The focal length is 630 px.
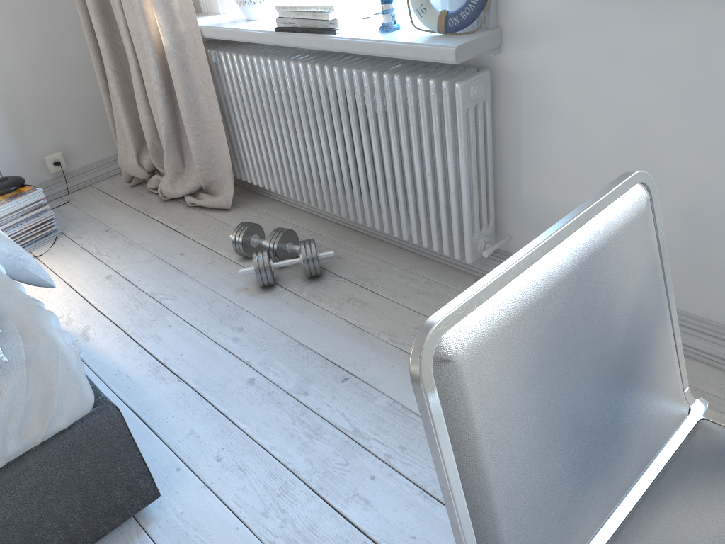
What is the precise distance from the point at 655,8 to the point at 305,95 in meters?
1.11

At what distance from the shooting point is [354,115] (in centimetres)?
195

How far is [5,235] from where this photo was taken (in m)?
1.90

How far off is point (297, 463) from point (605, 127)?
1088 millimetres

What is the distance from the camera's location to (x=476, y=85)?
63.7 inches

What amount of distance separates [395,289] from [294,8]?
912mm

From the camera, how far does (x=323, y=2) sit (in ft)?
6.10

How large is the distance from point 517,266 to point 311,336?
4.35 feet

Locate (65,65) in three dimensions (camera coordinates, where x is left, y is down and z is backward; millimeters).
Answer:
(1420, -1042, -3001)

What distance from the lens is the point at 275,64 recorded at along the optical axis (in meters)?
2.12

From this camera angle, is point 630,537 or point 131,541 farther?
point 131,541

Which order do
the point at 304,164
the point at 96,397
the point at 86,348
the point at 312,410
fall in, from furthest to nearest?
the point at 304,164 → the point at 86,348 → the point at 312,410 → the point at 96,397

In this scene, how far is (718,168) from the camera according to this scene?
1.37 meters

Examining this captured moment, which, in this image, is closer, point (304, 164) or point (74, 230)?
point (304, 164)

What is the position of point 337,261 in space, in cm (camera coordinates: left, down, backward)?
(9, -8, -222)

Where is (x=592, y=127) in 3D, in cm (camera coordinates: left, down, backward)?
(-56, -38, -154)

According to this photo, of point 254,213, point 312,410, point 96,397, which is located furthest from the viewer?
point 254,213

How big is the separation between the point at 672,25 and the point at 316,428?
47.1 inches

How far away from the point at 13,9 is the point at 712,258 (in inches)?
116

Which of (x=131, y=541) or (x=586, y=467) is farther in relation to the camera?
(x=131, y=541)

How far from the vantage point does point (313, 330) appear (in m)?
1.90

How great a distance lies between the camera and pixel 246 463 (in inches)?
58.8

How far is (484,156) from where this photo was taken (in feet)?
5.75
